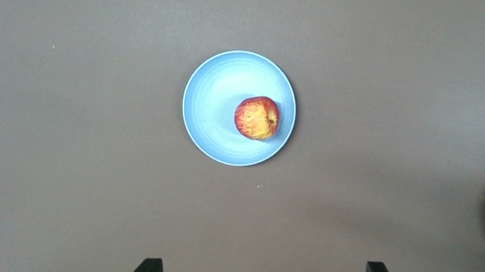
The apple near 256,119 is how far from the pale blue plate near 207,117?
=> 0.118 m
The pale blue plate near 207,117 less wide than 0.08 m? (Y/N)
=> N
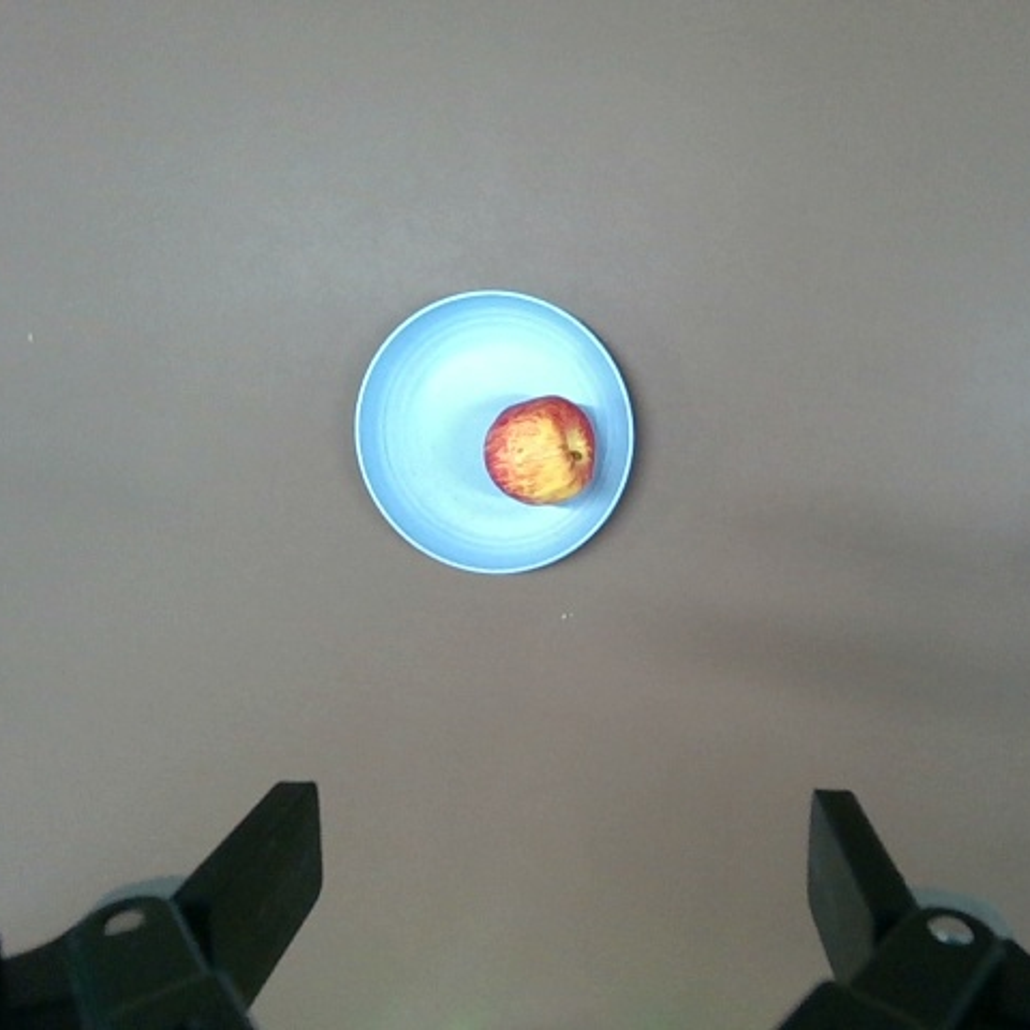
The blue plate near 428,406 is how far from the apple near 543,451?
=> 0.119 m
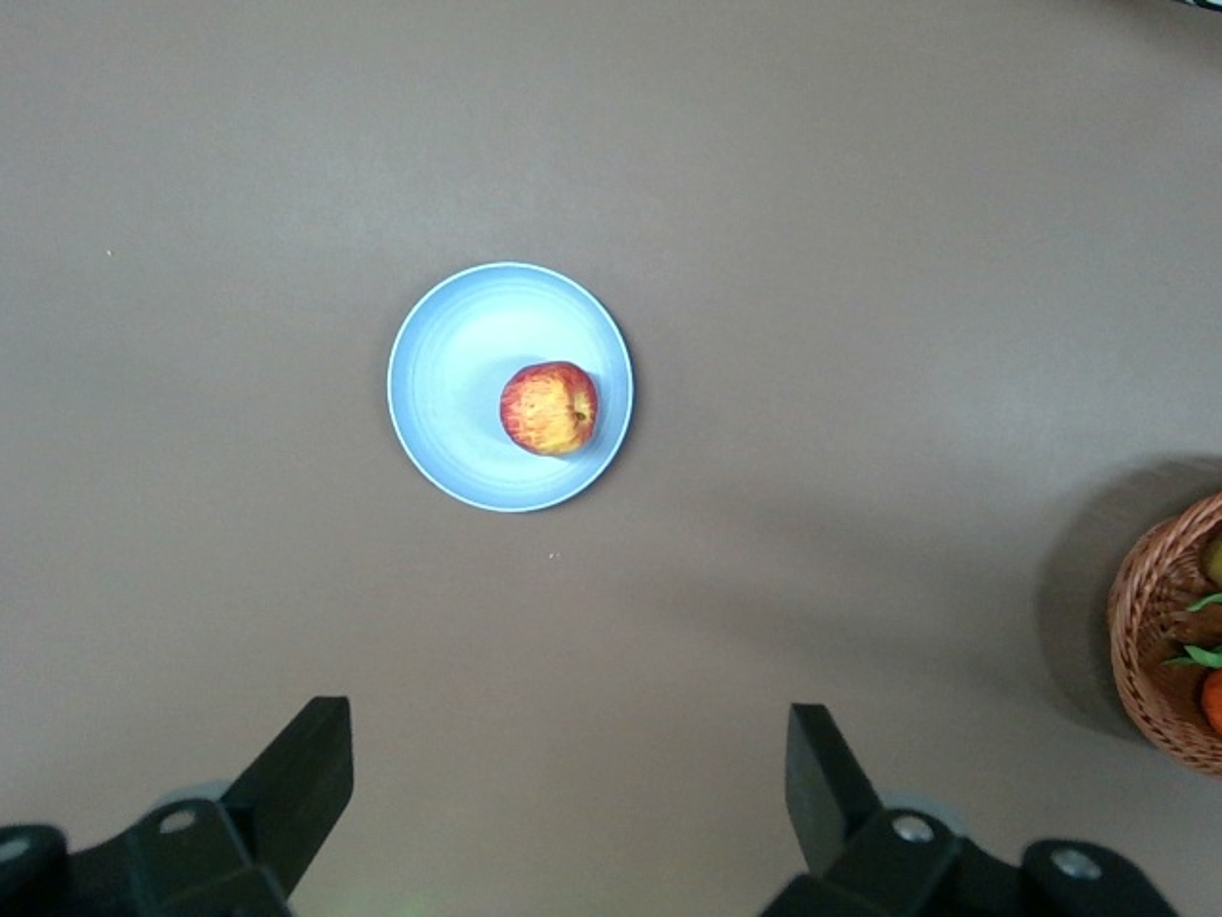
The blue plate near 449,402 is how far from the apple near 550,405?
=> 0.116 m
